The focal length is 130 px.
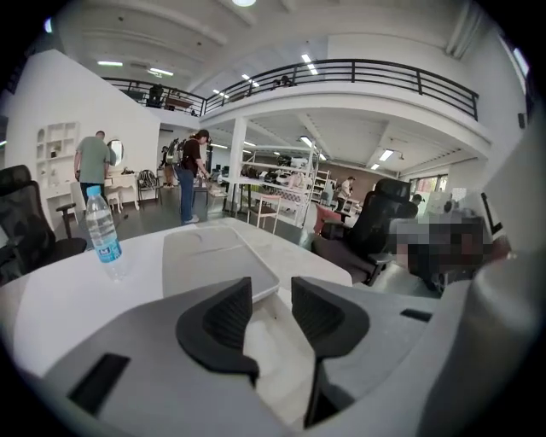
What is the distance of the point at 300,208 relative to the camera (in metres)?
2.76

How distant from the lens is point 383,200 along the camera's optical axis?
3.061ft

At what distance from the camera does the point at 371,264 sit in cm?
87.3

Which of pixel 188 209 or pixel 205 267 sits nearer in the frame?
pixel 205 267

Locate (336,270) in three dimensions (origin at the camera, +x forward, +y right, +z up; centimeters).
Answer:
(40.6, 22.7, -18.9)

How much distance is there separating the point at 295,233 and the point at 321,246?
4.726ft

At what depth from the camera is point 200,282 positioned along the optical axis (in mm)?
190

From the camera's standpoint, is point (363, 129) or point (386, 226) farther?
point (363, 129)

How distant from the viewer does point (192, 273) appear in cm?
20.1

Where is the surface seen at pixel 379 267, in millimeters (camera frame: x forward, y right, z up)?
(667, 702, -335)

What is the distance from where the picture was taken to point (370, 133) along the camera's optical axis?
2734 millimetres

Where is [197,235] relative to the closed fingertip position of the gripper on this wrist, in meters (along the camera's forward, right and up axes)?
(0.199, -0.204, 0.002)

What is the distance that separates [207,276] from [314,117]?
4.03 m

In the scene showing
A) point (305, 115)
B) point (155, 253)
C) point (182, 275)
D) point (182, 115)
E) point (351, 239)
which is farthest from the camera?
point (182, 115)

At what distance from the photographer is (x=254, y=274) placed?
23.5 centimetres

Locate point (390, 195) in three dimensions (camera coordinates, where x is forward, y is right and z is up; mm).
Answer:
(880, 1029, 188)

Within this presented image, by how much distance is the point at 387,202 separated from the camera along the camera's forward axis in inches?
35.37

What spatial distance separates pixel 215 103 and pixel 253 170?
311.6 centimetres

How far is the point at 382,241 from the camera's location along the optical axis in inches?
33.74

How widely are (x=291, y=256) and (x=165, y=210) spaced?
10.207ft

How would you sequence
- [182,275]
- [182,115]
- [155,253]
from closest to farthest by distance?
1. [182,275]
2. [155,253]
3. [182,115]

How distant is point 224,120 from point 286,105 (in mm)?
2088

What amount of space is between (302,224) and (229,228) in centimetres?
290.7

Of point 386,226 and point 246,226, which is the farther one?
point 386,226

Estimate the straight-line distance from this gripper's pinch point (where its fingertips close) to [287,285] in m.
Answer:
0.26

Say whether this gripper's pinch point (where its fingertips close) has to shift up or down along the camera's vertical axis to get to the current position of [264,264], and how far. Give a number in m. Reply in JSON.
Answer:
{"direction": "down", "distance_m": 0.047}

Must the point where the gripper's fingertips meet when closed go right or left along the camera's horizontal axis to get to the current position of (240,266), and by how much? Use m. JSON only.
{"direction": "left", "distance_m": 0.073}
